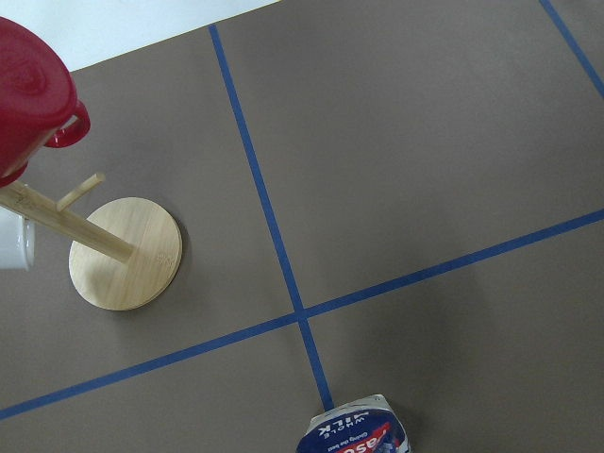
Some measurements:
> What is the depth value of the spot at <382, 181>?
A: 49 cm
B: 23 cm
A
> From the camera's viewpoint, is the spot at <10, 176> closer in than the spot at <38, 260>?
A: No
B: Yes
B
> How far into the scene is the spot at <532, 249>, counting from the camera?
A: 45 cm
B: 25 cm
A
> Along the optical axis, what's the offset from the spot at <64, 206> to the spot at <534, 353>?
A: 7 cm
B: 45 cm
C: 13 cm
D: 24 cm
A
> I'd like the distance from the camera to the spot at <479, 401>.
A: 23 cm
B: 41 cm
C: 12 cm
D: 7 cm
B
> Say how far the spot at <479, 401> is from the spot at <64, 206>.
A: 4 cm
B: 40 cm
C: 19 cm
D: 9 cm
B
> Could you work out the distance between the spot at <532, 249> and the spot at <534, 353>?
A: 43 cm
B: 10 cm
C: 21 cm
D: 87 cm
B
